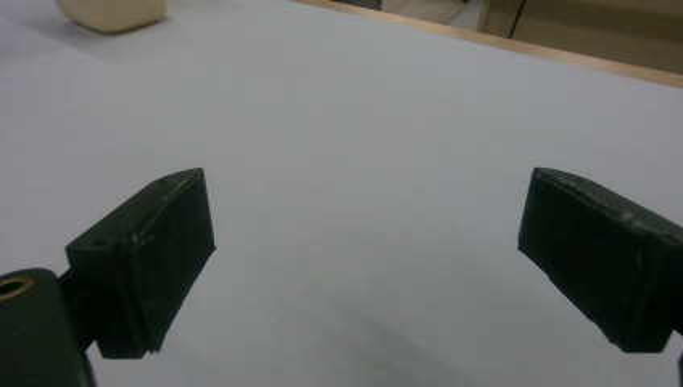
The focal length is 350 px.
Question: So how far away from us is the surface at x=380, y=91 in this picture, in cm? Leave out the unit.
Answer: 27.7

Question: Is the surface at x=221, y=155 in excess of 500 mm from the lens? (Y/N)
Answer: N

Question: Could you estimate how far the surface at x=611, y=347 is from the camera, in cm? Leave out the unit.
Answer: 13.4

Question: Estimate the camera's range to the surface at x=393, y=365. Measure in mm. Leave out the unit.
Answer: 126

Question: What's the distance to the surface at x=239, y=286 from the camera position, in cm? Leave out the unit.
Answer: 14.8

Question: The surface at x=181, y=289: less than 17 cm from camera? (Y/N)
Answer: Y

